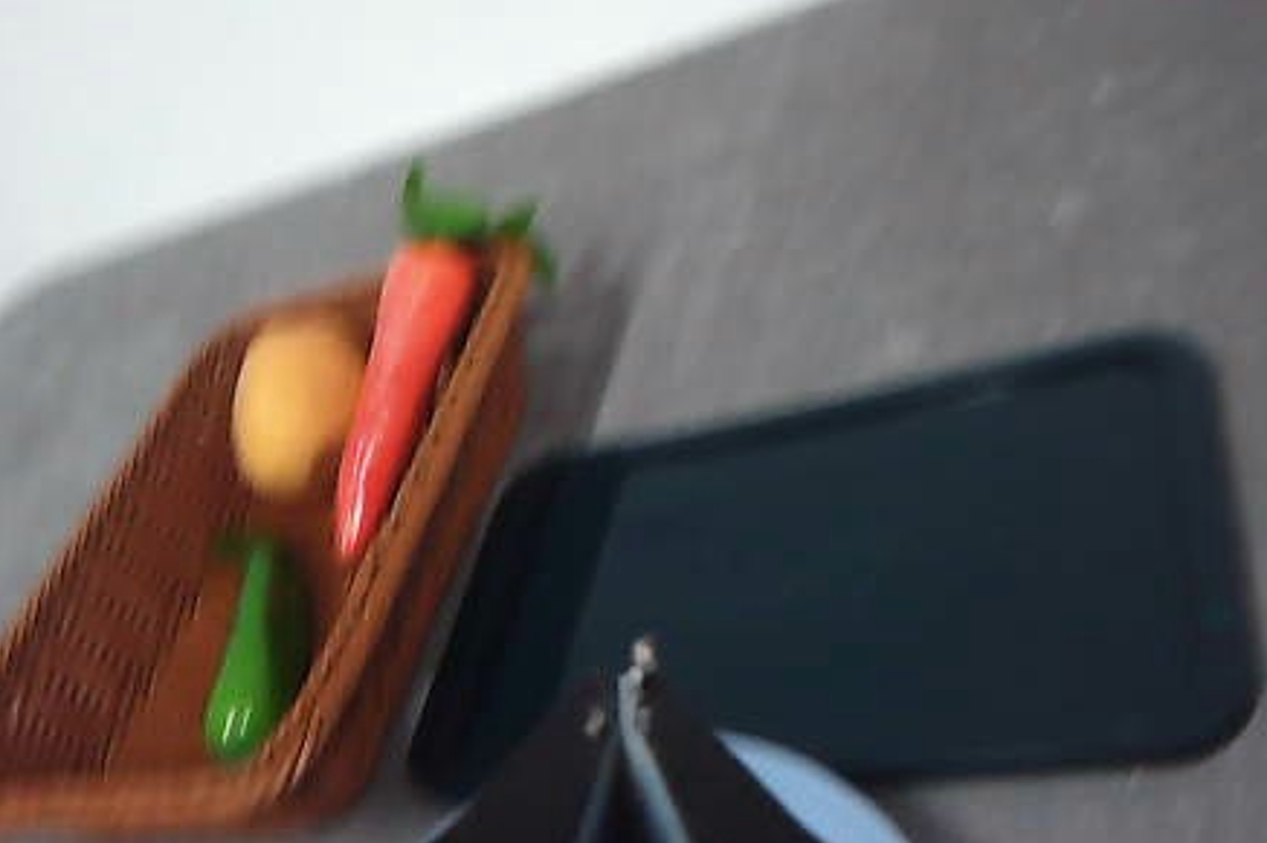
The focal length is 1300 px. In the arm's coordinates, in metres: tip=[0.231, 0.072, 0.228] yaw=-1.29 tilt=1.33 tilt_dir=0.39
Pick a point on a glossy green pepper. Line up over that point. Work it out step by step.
Glossy green pepper: at (271, 632)
Spot straight below the gripper: below the picture
Offset right in the picture ≈ -0.218 m
Offset up in the picture ≈ 0.267 m
Picture right, in the arm's axes = (cos(yaw), sin(yaw)) = (cos(-1.29), sin(-1.29)) = (0.277, -0.961)
Picture up, in the arm's axes = (-sin(yaw), cos(yaw)) = (0.961, 0.277)
Move = offset right · picture right + offset up · picture up = -0.218 · (0.277, -0.961) + 0.267 · (0.961, 0.277) = (0.196, 0.283) m
New position = tip + move = (0.231, 0.072) + (0.196, 0.283) = (0.427, 0.355) m
Length of the move = √(0.196² + 0.283²) = 0.344 m
Already lined up (within 0.02 m)? 0.344 ≥ 0.02, so no
